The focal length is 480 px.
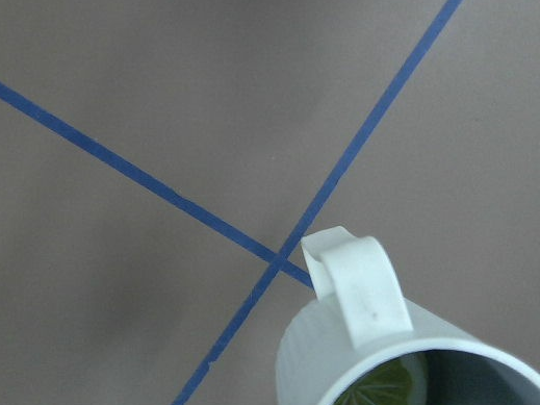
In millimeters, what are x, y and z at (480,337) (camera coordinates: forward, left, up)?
(443, -189, -122)

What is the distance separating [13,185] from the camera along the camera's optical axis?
13.70 inches

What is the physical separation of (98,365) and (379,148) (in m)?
0.28

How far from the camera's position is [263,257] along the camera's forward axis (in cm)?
39.2

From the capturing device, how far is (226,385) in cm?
41.1

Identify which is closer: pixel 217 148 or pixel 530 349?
pixel 217 148

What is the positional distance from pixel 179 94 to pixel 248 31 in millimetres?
69

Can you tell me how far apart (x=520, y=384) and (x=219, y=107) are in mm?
262

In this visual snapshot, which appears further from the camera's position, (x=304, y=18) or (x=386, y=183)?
(x=386, y=183)

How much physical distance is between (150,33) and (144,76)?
1.20 inches

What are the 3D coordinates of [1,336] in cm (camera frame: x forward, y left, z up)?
(36.9, 20.7, -10.4)

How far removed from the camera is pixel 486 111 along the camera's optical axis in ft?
1.31

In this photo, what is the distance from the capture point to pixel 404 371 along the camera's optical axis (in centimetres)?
21.4

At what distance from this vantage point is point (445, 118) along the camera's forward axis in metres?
0.39

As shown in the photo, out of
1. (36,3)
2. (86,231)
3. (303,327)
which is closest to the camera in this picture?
(303,327)

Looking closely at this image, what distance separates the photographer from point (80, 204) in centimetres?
35.9

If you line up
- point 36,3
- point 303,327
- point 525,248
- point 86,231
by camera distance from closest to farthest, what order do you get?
point 303,327
point 36,3
point 86,231
point 525,248

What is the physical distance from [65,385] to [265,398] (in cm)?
16.5

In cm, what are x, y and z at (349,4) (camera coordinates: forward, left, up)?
(36.1, -6.0, 14.9)

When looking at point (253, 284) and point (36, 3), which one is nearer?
point (36, 3)

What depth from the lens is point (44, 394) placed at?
1.263 feet

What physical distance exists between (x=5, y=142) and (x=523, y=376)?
1.123ft

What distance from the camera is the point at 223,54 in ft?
1.16
